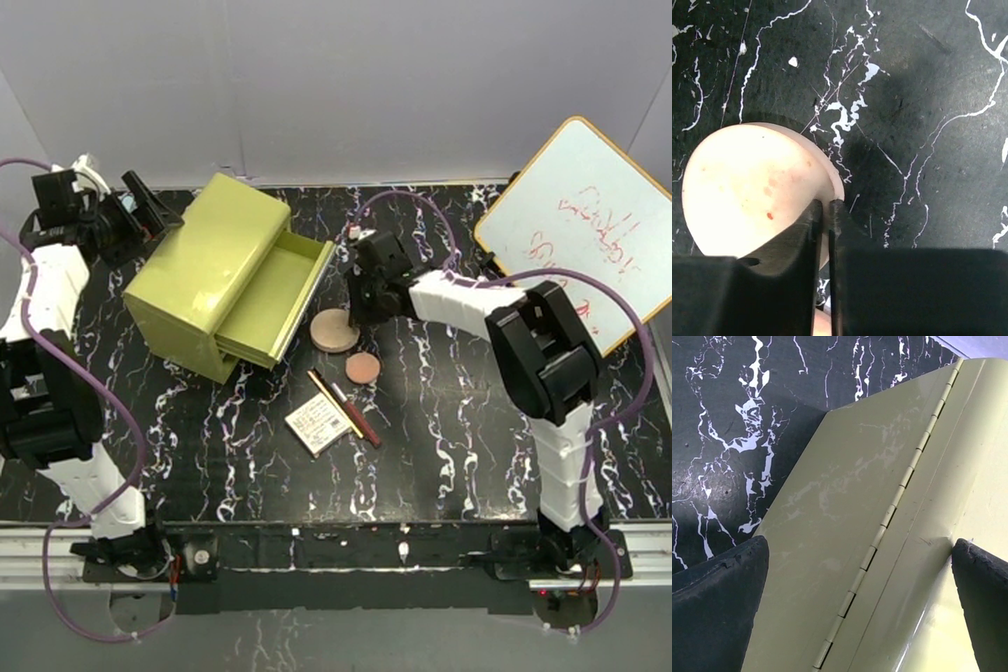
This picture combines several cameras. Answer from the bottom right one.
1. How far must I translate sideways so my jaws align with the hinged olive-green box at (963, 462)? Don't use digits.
fifty-five millimetres to the right
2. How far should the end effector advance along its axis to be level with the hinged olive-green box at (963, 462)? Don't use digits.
thirty-eight millimetres
